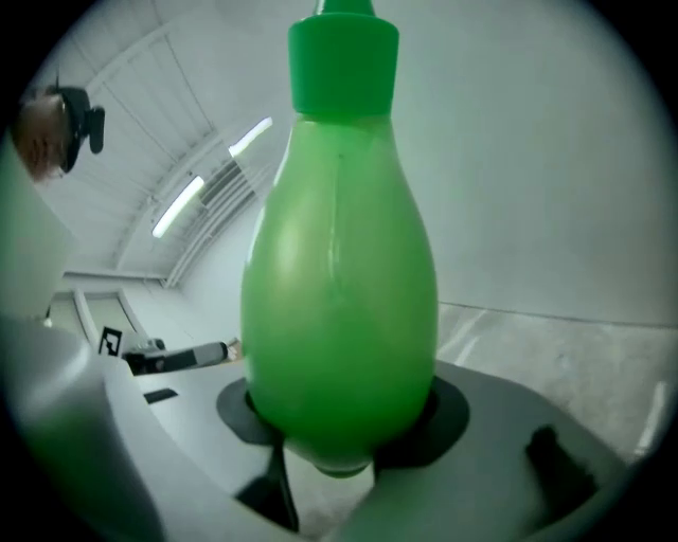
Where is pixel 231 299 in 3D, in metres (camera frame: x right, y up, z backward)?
(-2.402, -0.624, -3.082)

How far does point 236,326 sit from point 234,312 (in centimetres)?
30.8

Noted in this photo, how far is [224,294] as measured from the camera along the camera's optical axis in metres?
3.067

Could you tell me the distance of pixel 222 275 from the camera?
3.099 m

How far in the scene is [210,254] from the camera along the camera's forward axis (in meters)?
3.096

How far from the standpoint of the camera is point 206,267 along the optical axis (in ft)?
10.034

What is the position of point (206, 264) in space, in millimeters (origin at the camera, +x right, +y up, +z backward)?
(-3128, 150, -3065)

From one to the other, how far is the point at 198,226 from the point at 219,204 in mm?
655

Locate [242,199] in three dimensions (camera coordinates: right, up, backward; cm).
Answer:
(-218.0, 156.2, -302.7)

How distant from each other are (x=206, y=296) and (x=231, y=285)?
743 mm

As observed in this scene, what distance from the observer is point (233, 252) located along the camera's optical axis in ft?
10.398

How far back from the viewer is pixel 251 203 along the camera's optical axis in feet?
10.829

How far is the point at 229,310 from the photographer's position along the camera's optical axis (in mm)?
3053

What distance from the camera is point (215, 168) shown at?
225.5 centimetres

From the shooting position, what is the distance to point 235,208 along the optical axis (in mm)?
3148
